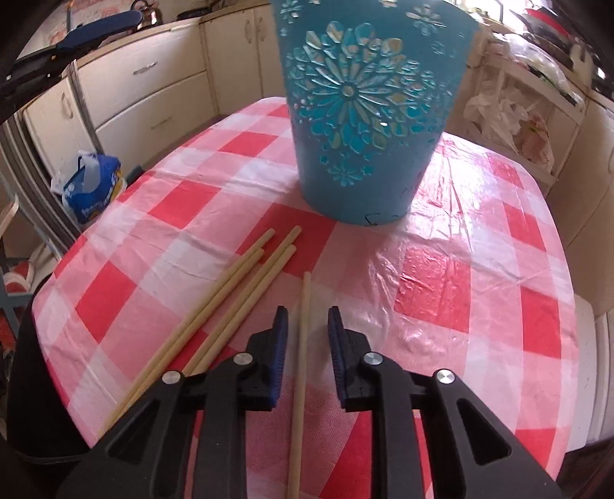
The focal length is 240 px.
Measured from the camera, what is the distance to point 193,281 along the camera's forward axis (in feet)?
0.478

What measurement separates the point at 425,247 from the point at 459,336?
7.1 centimetres

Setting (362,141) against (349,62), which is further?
(362,141)

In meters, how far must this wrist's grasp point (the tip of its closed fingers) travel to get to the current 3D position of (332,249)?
0.055

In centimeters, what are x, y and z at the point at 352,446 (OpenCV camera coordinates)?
(2.1, 9.4, 8.8)

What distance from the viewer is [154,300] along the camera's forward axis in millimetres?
136

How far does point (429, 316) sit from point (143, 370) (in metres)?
0.178

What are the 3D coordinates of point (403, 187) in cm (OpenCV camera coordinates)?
(6.4, -4.7, 14.6)

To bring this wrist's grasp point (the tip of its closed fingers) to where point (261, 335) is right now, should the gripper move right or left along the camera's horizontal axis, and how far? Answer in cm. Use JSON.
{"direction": "left", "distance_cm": 2.1}

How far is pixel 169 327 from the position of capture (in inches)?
4.90

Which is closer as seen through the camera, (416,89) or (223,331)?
(416,89)

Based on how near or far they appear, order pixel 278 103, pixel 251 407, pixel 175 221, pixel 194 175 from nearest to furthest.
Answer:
pixel 251 407 → pixel 175 221 → pixel 194 175 → pixel 278 103

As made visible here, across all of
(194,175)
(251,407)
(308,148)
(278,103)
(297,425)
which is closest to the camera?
(251,407)

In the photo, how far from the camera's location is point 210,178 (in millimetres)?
214

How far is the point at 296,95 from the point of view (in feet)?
0.368

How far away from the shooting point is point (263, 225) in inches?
6.90

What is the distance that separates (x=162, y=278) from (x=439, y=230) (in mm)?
217

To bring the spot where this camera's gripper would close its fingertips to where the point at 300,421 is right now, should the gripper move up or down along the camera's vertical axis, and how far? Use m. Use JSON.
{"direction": "down", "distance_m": 0.045}

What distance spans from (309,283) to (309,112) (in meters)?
0.102

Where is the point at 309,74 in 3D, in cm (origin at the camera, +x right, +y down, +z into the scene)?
(0.0, -9.3, 9.4)

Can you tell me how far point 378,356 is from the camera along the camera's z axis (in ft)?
0.255

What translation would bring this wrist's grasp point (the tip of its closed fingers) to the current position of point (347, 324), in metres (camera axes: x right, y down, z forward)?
(0.021, 0.002, 0.000)

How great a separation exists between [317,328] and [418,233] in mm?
108

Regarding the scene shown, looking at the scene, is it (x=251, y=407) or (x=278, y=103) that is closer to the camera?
(x=251, y=407)

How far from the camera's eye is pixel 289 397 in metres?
0.105

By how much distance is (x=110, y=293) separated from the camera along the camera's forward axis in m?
0.136

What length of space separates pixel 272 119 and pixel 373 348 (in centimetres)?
31.9
